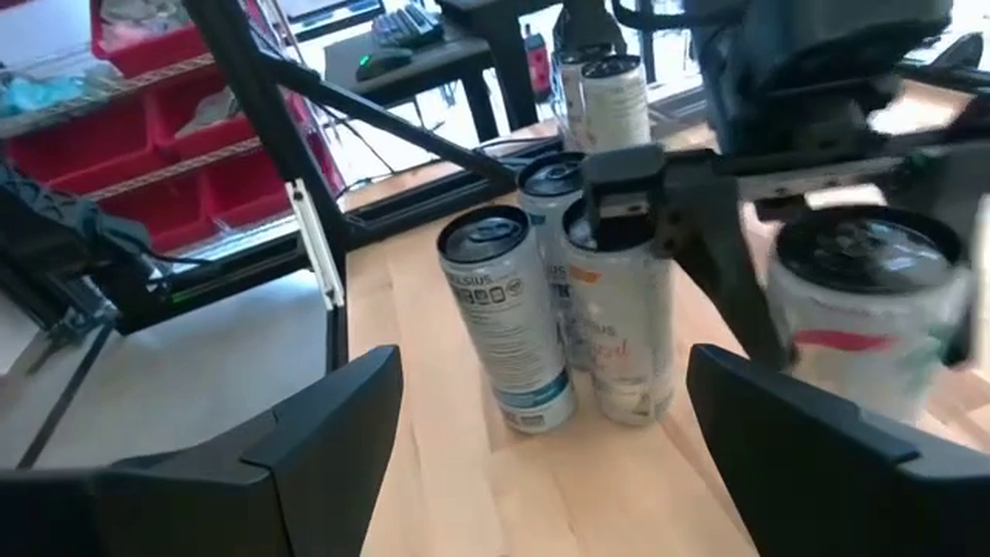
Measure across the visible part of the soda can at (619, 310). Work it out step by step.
Physical size ≈ 5.2 cm
Opposite edges: (577, 316), (670, 305)
Apparent size = √((670 - 577)² + (316 - 305)²) = 94 px
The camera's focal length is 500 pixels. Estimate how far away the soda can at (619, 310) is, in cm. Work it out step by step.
Distance from the camera = focal length × physical size / apparent size = 500 × 5.2 / 94 = 27.7 cm
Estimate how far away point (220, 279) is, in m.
0.63
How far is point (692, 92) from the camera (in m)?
0.69
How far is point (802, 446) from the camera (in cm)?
7.2
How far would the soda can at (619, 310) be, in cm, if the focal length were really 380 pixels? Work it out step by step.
Distance from the camera = focal length × physical size / apparent size = 380 × 5.2 / 94 = 21.0 cm
